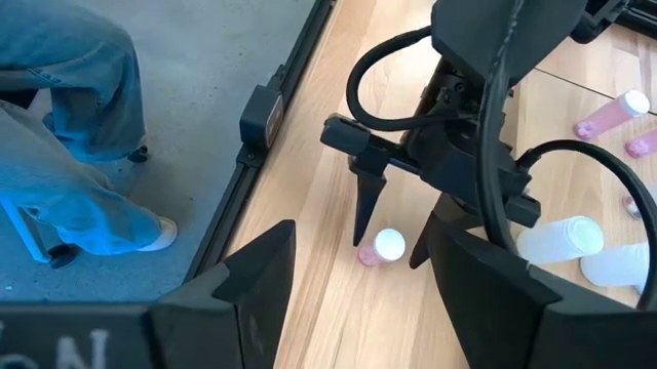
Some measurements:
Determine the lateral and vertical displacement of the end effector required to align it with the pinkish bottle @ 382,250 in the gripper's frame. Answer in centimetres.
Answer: right 3.5 centimetres and down 9.1 centimetres
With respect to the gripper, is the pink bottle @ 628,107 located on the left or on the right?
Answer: right
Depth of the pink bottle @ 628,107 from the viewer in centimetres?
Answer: 33.0 centimetres
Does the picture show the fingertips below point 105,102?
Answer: yes
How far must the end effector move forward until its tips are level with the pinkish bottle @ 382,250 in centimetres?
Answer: 14.3 centimetres
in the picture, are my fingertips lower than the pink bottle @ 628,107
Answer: yes
